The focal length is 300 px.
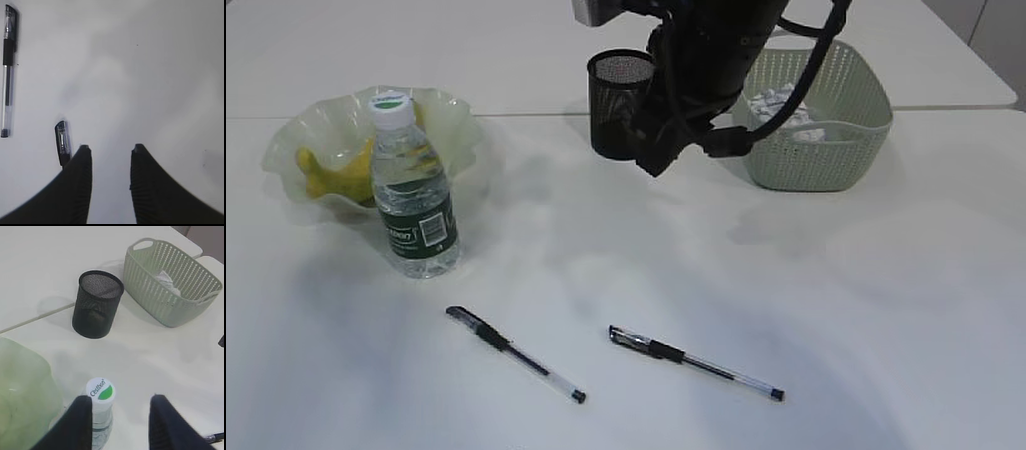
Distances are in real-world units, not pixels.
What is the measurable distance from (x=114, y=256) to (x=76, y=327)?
0.315 meters

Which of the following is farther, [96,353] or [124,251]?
[124,251]

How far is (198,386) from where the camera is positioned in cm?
56.8

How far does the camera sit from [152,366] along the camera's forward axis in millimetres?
574

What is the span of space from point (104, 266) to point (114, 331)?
0.759ft

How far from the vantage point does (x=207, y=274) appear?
692 mm

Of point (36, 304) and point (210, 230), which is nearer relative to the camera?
point (36, 304)

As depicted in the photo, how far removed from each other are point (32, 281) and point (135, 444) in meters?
0.410

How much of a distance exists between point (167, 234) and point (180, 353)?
51.6cm

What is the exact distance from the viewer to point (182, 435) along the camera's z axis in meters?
0.086

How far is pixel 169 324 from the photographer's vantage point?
0.658 metres

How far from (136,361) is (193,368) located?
11.7cm

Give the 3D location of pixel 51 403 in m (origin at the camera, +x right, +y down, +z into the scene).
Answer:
(-0.086, 0.093, 0.428)

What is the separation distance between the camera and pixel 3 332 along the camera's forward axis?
547mm

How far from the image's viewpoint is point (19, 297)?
2.025ft

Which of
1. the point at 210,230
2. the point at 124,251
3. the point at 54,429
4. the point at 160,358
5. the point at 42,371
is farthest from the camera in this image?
the point at 210,230

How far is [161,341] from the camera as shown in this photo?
62.8 cm

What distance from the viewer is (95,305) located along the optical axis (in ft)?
1.720

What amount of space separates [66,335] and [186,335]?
265mm

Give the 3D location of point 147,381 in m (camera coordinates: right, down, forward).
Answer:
(0.066, 0.080, 0.545)

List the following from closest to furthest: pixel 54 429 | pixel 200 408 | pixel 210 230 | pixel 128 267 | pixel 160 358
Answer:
pixel 54 429 < pixel 200 408 < pixel 160 358 < pixel 128 267 < pixel 210 230

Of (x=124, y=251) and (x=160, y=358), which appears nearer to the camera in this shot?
(x=160, y=358)

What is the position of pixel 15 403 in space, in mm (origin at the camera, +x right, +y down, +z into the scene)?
(-143, 97, 450)
